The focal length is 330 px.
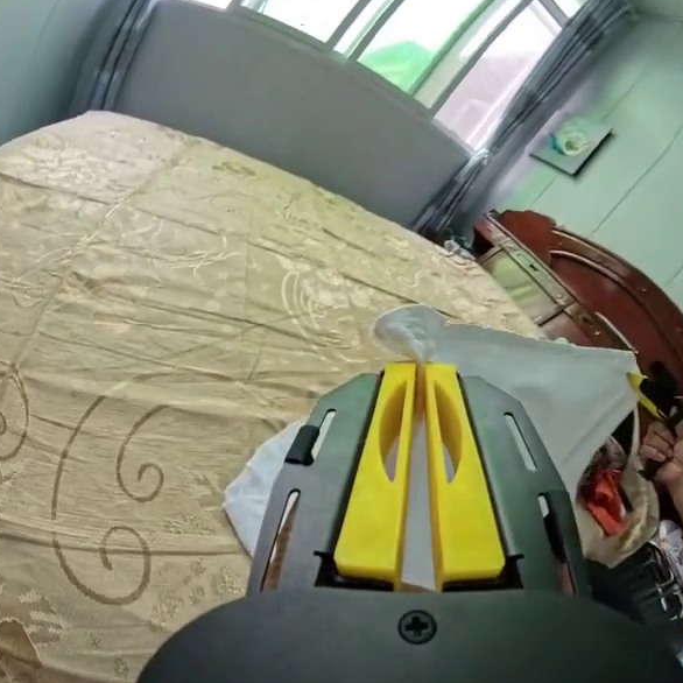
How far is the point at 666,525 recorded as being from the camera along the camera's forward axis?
70.2 cm

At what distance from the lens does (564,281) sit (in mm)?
1598

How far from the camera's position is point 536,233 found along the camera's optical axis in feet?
6.075

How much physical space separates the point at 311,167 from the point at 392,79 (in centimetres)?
84.4

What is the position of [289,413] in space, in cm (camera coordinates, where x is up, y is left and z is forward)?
(-11.0, 8.3, 50.9)

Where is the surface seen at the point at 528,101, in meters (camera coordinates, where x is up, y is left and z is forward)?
(1.910, -1.306, 1.874)

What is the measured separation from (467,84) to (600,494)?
2706mm

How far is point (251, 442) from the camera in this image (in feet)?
1.444

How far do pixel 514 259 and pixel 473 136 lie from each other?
120.4 centimetres

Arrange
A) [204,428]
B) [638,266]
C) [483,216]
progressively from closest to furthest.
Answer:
[204,428], [638,266], [483,216]

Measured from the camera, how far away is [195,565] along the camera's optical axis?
0.286 m

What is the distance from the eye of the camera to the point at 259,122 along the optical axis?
1.784m

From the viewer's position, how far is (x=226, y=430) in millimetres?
436

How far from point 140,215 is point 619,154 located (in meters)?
2.525

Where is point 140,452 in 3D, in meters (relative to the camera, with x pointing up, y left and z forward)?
(-0.126, 0.251, 0.354)

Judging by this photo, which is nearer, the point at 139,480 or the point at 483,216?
the point at 139,480

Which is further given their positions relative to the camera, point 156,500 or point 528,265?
point 528,265

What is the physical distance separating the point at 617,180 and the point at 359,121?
171.2 centimetres

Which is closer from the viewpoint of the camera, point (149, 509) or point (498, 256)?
point (149, 509)

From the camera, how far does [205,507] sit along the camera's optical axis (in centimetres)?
34.3

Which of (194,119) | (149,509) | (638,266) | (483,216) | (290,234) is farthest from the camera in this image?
(483,216)

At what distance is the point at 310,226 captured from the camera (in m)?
1.130

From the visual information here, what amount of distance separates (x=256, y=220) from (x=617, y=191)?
80.84 inches
